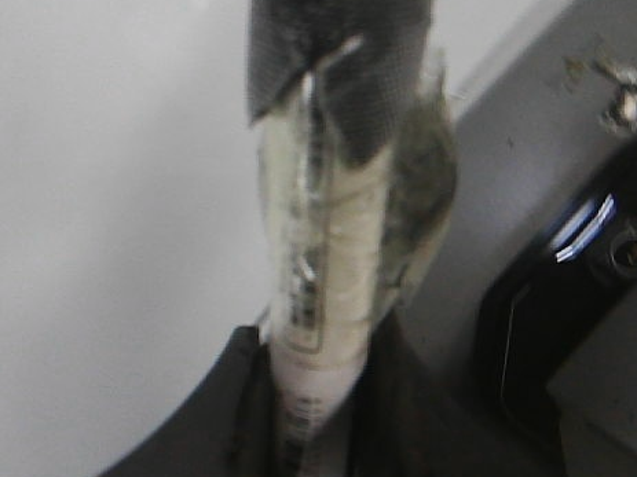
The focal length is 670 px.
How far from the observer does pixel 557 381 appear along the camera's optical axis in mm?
788

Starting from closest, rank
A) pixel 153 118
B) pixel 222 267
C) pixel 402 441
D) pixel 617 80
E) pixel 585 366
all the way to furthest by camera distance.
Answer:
pixel 402 441, pixel 153 118, pixel 222 267, pixel 585 366, pixel 617 80

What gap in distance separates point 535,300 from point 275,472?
822 mm

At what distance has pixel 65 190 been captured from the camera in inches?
9.35

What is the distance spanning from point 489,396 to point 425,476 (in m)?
0.890

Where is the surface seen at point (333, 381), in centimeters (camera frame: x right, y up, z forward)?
(0.2, -2.1, 10.1)

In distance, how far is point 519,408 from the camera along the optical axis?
0.864m

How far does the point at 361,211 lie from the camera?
0.085 meters

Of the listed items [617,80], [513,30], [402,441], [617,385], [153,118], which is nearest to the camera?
[402,441]

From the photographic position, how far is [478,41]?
31.2 cm

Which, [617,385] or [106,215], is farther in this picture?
[617,385]

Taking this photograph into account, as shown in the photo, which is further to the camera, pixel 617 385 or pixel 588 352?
pixel 588 352

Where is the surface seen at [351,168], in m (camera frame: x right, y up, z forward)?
(0.004, 0.008, 0.080)

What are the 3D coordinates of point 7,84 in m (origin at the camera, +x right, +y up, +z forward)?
(-0.094, 0.047, 0.204)

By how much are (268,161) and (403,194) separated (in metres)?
0.019

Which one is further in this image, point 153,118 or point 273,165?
point 153,118

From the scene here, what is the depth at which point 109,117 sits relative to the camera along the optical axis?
0.229 metres

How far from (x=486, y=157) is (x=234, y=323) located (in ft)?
2.358

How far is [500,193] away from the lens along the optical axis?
0.963 meters

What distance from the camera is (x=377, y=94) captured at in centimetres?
7.5

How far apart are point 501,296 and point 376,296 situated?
0.878 metres

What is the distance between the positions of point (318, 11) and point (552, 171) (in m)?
0.948

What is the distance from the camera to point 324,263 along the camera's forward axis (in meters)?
0.089
